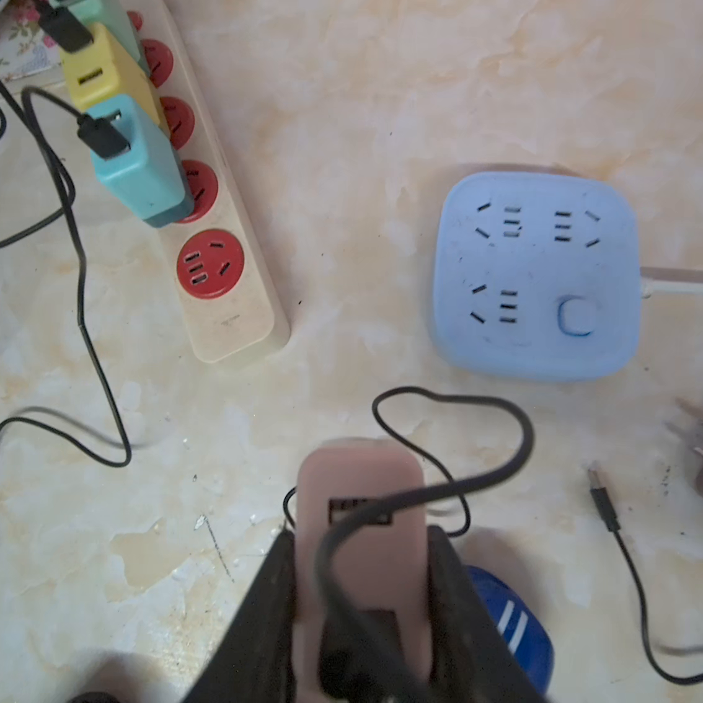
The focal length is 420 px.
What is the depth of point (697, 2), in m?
0.274
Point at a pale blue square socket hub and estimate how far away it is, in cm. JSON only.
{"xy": [533, 274], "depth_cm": 20.9}
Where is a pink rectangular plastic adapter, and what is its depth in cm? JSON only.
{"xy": [362, 473], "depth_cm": 8.3}
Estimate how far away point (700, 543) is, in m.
0.201
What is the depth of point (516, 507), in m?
0.212
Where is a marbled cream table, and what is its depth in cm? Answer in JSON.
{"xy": [427, 88], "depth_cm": 27.6}
